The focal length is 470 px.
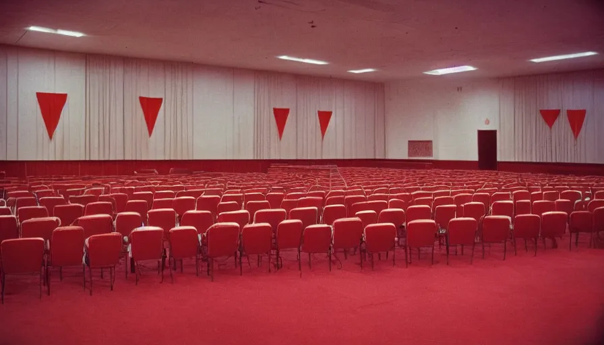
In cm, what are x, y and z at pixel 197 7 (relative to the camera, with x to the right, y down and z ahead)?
(-288, -456, 1314)

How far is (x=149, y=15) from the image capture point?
1402 centimetres

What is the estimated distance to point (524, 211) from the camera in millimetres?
8438

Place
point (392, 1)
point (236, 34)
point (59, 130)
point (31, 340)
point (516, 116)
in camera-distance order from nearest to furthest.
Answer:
point (31, 340) < point (392, 1) < point (236, 34) < point (59, 130) < point (516, 116)

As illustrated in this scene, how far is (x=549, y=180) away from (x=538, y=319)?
39.5ft

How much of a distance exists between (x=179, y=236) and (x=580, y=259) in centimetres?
560

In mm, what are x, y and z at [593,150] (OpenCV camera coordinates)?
(14454, -1086, 23531)

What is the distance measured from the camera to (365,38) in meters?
17.0

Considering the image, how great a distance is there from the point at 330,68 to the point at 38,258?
67.4 ft

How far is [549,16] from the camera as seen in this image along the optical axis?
532 inches

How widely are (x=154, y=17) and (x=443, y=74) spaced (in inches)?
650

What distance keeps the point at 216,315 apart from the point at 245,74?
21.3 m

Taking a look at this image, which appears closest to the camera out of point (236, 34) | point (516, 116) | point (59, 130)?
point (236, 34)

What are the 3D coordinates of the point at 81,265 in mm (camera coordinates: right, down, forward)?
(-2813, 1185, 6066)

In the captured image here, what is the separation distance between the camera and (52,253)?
5.28 m

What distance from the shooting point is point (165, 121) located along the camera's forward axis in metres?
22.4

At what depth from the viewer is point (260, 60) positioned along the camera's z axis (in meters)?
21.8

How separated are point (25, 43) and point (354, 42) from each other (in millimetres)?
12536

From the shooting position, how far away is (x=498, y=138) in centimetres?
2648

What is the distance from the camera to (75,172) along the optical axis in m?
20.1

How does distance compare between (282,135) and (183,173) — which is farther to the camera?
(282,135)

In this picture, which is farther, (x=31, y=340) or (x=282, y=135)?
(x=282, y=135)

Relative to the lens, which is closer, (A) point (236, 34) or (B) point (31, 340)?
(B) point (31, 340)
